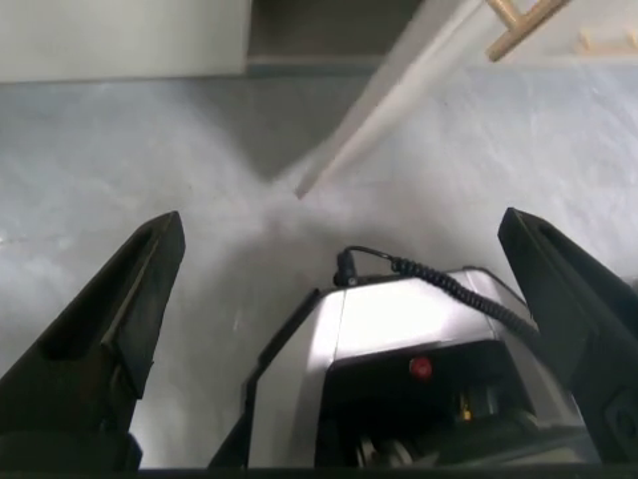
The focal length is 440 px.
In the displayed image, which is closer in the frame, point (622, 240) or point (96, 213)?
point (96, 213)

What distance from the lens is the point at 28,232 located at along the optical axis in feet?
2.305

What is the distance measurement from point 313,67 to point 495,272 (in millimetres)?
538

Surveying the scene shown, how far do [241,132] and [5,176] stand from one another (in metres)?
0.395

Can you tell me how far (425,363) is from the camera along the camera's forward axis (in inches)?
22.45

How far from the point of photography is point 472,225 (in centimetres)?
88.9

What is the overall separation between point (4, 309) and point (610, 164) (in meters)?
1.233

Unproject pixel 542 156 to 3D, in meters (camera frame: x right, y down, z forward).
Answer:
(0.483, -0.179, 0.945)

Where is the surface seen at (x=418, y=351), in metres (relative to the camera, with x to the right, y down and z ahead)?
(0.130, 0.148, 0.572)

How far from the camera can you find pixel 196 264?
75.8 centimetres

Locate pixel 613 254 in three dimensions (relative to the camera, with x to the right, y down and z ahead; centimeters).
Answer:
(65.1, 3.4, 96.4)

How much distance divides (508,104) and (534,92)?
2.92 inches

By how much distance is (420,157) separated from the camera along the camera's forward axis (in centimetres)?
87.7

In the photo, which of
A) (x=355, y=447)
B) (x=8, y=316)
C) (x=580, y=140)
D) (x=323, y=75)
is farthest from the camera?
(x=580, y=140)

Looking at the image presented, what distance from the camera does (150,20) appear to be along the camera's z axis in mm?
539

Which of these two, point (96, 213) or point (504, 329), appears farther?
point (96, 213)

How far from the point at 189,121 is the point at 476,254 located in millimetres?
612

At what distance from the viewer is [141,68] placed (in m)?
0.640

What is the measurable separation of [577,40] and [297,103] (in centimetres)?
49.6

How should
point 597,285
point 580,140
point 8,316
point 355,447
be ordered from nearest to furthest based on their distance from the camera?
point 597,285, point 355,447, point 8,316, point 580,140

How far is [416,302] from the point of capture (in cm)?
57.5

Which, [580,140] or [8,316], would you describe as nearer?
[8,316]

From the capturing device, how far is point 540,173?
94.0 centimetres
